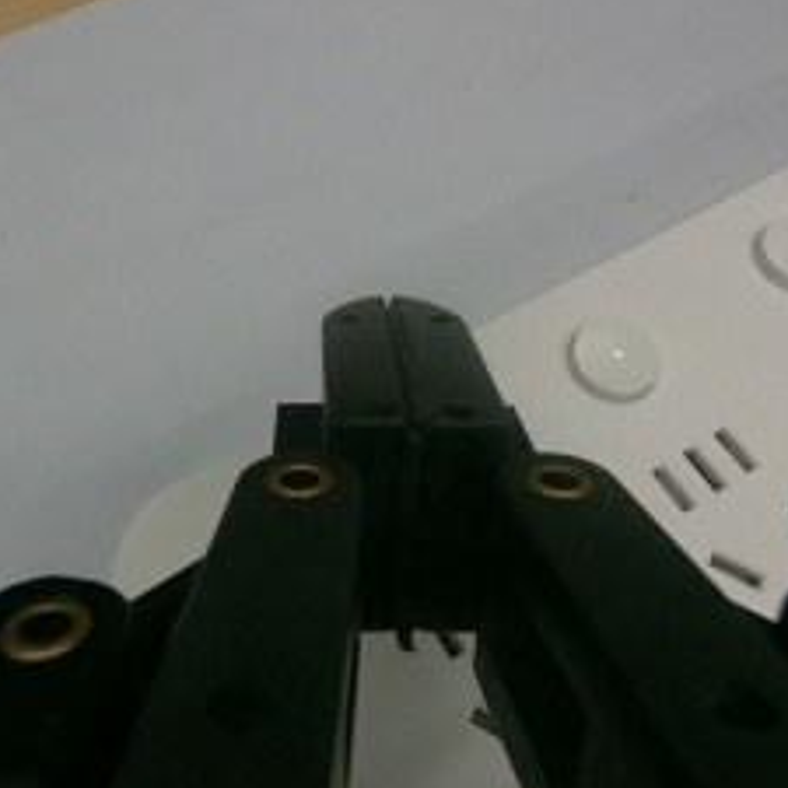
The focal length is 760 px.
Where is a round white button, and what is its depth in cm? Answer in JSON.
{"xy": [614, 351], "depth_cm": 12.9}
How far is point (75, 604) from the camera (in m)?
0.064
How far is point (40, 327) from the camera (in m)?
0.168
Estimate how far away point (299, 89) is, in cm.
20.3
